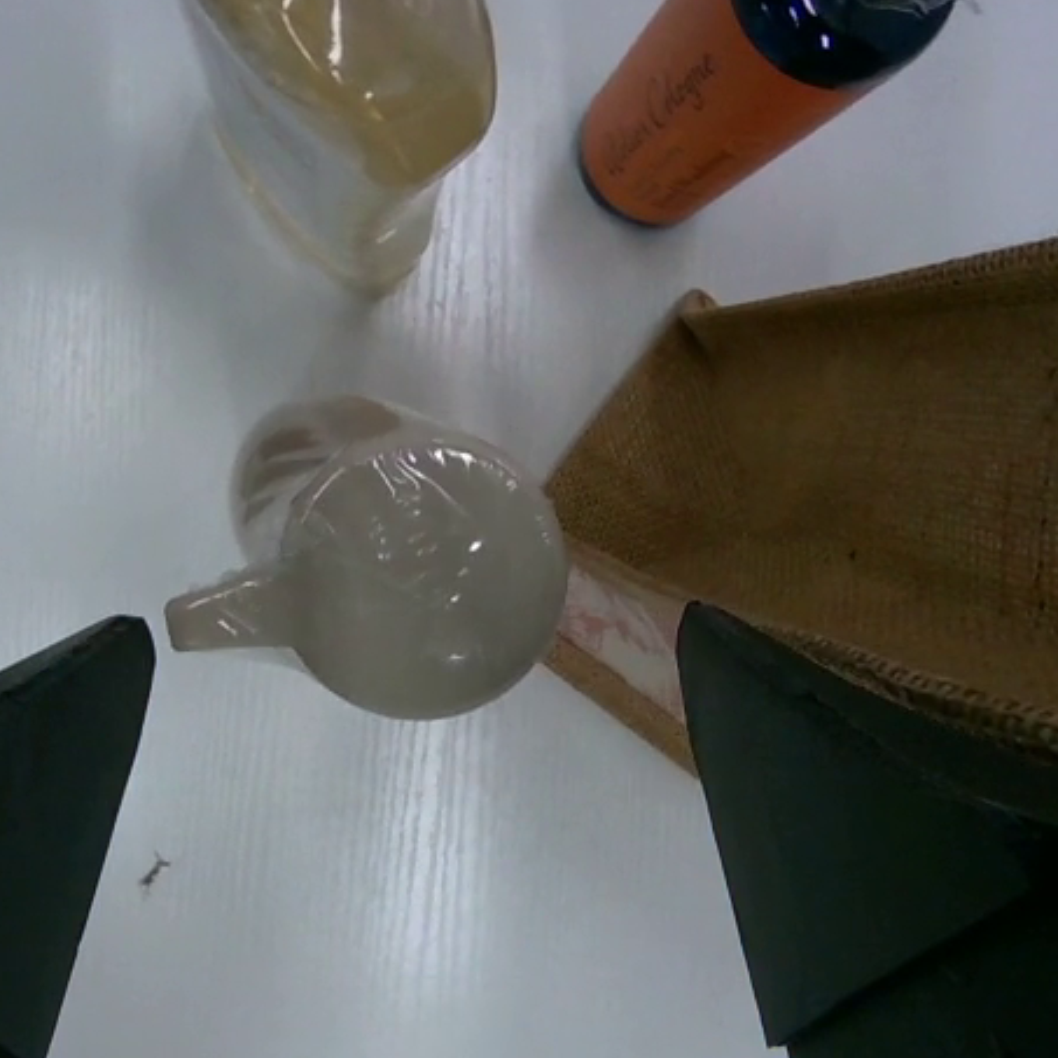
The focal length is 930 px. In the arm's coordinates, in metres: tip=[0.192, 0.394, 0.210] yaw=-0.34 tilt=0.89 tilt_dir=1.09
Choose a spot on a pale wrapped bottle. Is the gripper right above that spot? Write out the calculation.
Pale wrapped bottle: pixel (423, 557)
Spot straight below the gripper: (413, 630)
Error right in the image ≈ 0.002 m
Error up in the image ≈ 0.011 m
Image right, in the arm's axes = (cos(yaw), sin(yaw)) = (cos(-0.34), sin(-0.34)) = (0.943, -0.333)
Image up, in the arm's axes = (-sin(yaw), cos(yaw)) = (0.333, 0.943)
Move = error right × image right + error up × image up = 0.002 × (0.943, -0.333) + 0.011 × (0.333, 0.943) = (0.006, 0.010) m
Target = tip + move = (0.192, 0.394) + (0.006, 0.010) = (0.198, 0.404) m
Length of the move = √(0.006² + 0.010²) = 0.012 m
Lined up (within 0.02 m)? 0.012 < 0.02, so yes
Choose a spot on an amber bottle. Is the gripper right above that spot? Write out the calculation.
Amber bottle: pixel (337, 73)
Spot straight below the gripper: (413, 630)
Error right in the image ≈ -0.009 m
Error up in the image ≈ 0.106 m
Image right, in the arm's axes = (cos(yaw), sin(yaw)) = (cos(-0.34), sin(-0.34)) = (0.943, -0.333)
Image up, in the arm's axes = (-sin(yaw), cos(yaw)) = (0.333, 0.943)
Move = error right × image right + error up × image up = -0.009 × (0.943, -0.333) + 0.106 × (0.333, 0.943) = (0.027, 0.103) m
Target = tip + move = (0.192, 0.394) + (0.027, 0.103) = (0.219, 0.497) m
Length of the move = √(0.027² + 0.103²) = 0.106 m
Lined up (within 0.02 m)? 0.106 ≥ 0.02, so no
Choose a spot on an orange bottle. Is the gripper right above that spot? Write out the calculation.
Orange bottle: pixel (699, 108)
Spot straight below the gripper: (413, 630)
Error right in the image ≈ 0.088 m
Error up in the image ≈ 0.125 m
Image right, in the arm's axes = (cos(yaw), sin(yaw)) = (cos(-0.34), sin(-0.34)) = (0.943, -0.333)
Image up, in the arm's axes = (-sin(yaw), cos(yaw)) = (0.333, 0.943)
Move = error right × image right + error up × image up = 0.088 × (0.943, -0.333) + 0.125 × (0.333, 0.943) = (0.125, 0.089) m
Target = tip + move = (0.192, 0.394) + (0.125, 0.089) = (0.317, 0.483) m
Length of the move = √(0.125² + 0.089²) = 0.153 m
Lined up (within 0.02 m)? 0.153 ≥ 0.02, so no
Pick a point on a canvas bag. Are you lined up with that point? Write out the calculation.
Canvas bag: pixel (909, 482)
Spot straight below the gripper: (413, 630)
Error right in the image ≈ 0.116 m
Error up in the image ≈ 0.024 m
Image right, in the arm's axes = (cos(yaw), sin(yaw)) = (cos(-0.34), sin(-0.34)) = (0.943, -0.333)
Image up, in the arm's axes = (-sin(yaw), cos(yaw)) = (0.333, 0.943)
Move = error right × image right + error up × image up = 0.116 × (0.943, -0.333) + 0.024 × (0.333, 0.943) = (0.117, -0.016) m
Target = tip + move = (0.192, 0.394) + (0.117, -0.016) = (0.309, 0.378) m
Length of the move = √(0.117² + (-0.016)²) = 0.118 m
Lined up (within 0.02 m)? 0.118 ≥ 0.02, so no
